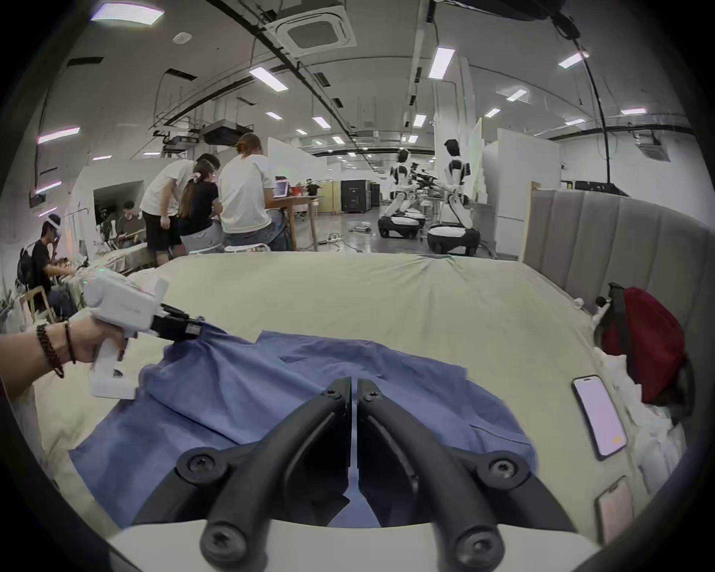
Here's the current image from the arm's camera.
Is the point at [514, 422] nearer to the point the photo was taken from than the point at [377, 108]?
yep
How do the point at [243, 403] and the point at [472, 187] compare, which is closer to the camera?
the point at [243, 403]
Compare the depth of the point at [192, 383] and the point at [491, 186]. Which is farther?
the point at [491, 186]
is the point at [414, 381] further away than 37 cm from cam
nope
